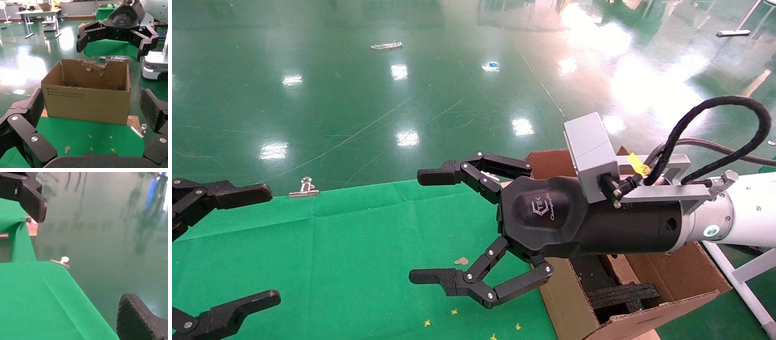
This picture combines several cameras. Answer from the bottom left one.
Estimate the camera's range to the spot at x=66, y=248. Use metres. Tell me briefly. -> Estimated at 2.53 m.
Is the spot at x=104, y=272 less than 1.3 m away from where the picture was taken? Return a boolean. -> false
Which is the more distant of the spot at x=153, y=207 and the spot at x=50, y=254? Tell me briefly. -> The more distant is the spot at x=153, y=207.
Give me the direct distance from the spot at x=104, y=272 to the spot at x=50, y=254. Use metres. Tell me briefly. -> My estimate is 0.40 m.
